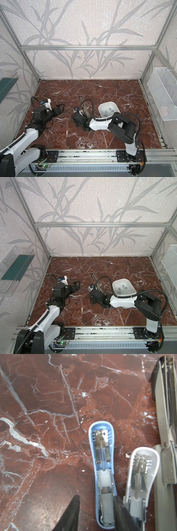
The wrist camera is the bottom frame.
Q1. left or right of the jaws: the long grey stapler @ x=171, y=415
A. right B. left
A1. A

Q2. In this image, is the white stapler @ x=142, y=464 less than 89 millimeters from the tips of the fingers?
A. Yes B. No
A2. A

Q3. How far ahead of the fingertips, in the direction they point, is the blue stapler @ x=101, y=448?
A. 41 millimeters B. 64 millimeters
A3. A

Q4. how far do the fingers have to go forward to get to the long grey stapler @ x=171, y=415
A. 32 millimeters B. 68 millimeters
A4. B

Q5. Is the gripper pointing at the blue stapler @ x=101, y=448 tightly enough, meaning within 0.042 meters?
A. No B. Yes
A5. B

